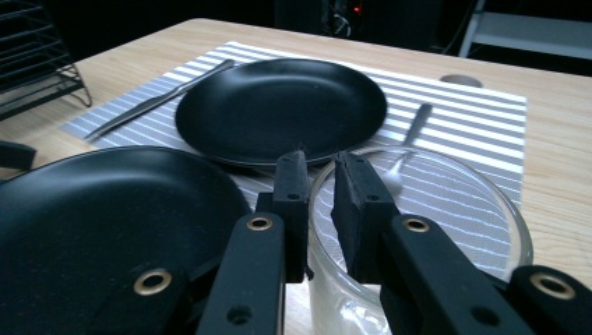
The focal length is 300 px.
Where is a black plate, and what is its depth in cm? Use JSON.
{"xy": [274, 108], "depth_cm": 33.5}
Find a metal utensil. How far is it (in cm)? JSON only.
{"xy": [155, 101], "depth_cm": 36.6}
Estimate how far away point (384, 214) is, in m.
0.077
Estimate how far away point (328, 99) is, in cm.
34.3
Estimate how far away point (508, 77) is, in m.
0.388
